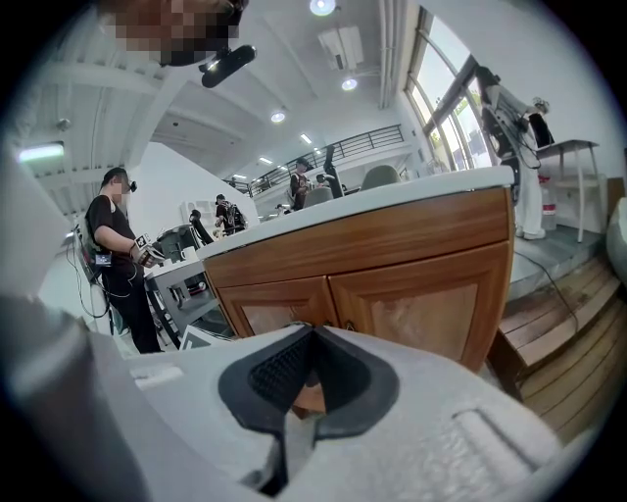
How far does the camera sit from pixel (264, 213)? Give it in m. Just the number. 6.05
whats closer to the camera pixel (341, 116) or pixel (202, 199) pixel (202, 199)
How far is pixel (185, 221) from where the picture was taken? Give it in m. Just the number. 2.65
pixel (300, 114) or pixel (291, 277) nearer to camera pixel (291, 277)
